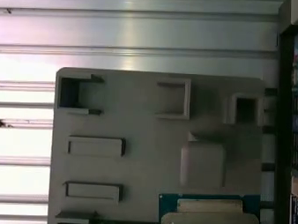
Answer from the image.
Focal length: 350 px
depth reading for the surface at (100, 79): 14.3 inches
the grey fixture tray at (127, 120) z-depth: 14.4 inches
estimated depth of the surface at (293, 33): 12.9 inches
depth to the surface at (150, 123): 14.3 inches
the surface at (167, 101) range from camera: 14.2 inches
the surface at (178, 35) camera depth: 14.5 inches
